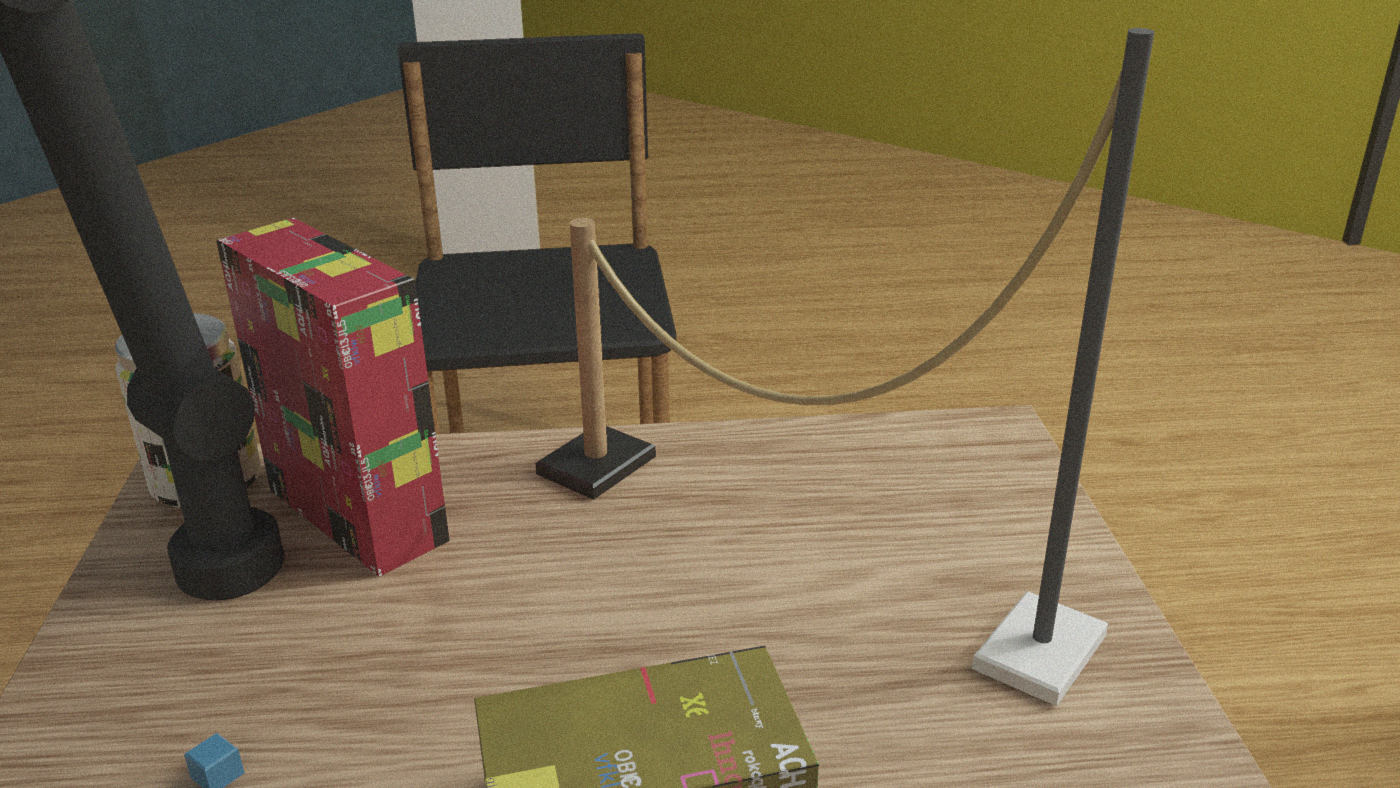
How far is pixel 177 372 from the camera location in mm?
811

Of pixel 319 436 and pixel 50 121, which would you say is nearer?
pixel 50 121

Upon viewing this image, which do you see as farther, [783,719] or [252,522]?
[252,522]

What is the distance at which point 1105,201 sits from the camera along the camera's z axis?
670mm

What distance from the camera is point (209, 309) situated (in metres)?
3.176

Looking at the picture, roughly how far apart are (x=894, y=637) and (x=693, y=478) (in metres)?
0.243

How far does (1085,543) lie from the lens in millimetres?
939

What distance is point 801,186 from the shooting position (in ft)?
12.884

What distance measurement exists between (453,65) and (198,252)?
171.3 centimetres

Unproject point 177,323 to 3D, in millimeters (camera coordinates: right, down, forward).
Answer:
(-337, -45, 799)

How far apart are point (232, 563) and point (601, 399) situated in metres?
0.303

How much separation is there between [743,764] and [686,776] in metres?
0.031

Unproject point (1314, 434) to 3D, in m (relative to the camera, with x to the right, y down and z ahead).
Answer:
(1.287, 0.085, 2.591)

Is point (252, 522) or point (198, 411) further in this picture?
point (252, 522)

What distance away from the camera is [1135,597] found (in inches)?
34.75

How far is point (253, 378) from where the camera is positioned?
0.949 metres

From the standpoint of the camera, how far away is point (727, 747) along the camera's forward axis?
0.669 m

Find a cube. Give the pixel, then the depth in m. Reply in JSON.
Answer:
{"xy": [214, 762], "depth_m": 0.724}
